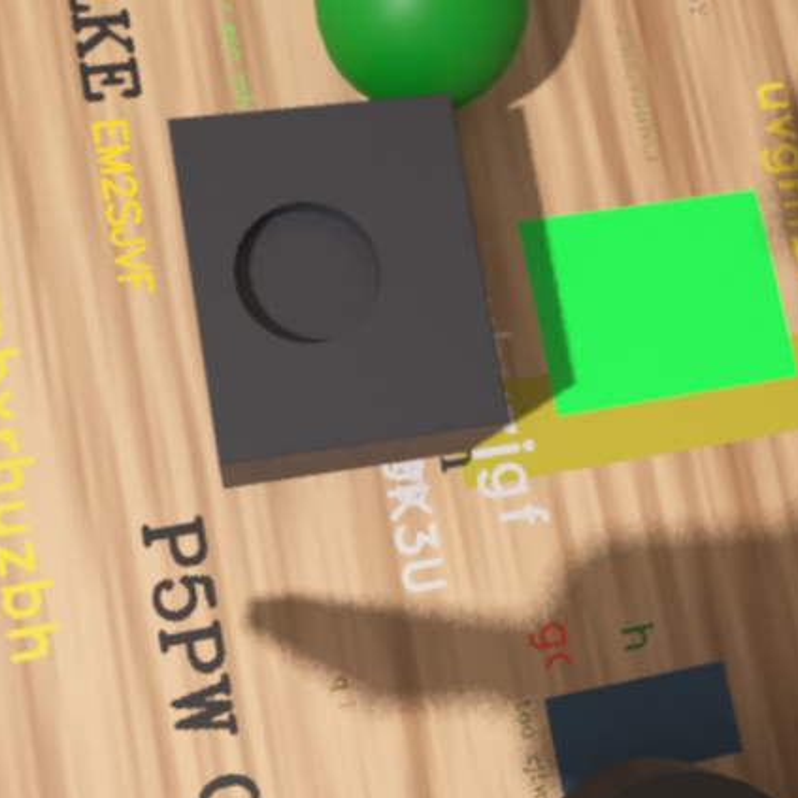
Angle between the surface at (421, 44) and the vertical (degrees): 40
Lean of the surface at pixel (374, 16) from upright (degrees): 40
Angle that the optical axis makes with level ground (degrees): 76
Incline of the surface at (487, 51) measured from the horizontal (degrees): 62
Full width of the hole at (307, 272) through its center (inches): 1
